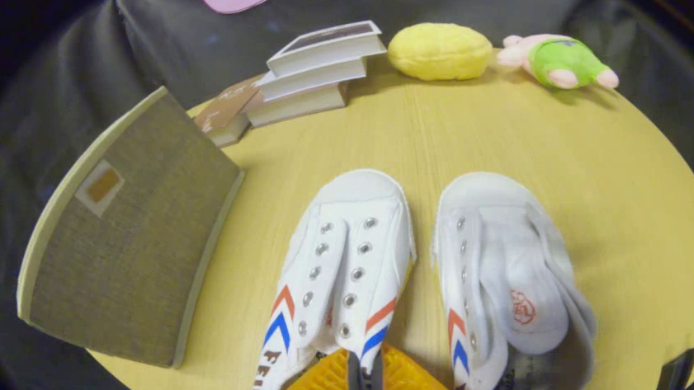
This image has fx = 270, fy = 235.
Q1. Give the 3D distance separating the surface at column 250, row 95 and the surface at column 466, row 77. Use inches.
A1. about 14.7 inches

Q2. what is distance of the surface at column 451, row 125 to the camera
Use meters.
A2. about 0.286 meters

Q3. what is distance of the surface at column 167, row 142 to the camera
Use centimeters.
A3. about 22.3 centimeters

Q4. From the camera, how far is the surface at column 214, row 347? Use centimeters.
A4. about 18.9 centimeters

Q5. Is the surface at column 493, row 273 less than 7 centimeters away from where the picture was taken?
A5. no

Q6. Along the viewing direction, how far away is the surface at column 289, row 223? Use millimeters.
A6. about 255 millimeters

